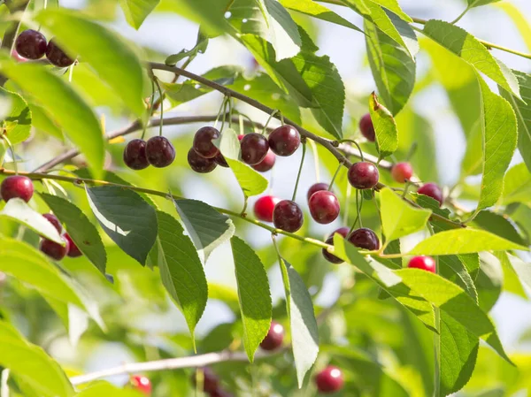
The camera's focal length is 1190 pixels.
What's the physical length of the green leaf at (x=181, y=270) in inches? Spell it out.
three inches

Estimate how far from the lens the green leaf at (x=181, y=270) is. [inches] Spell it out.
twenty-six inches

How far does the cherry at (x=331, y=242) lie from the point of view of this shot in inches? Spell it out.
twenty-six inches

